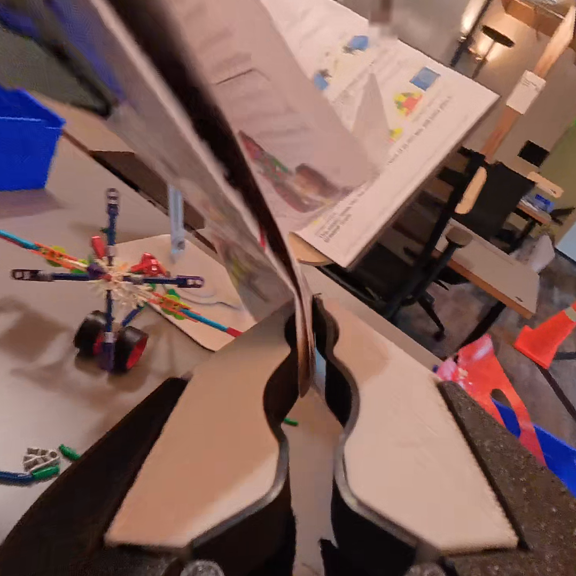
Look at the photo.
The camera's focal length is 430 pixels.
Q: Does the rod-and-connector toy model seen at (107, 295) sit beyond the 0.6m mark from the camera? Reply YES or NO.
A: NO.
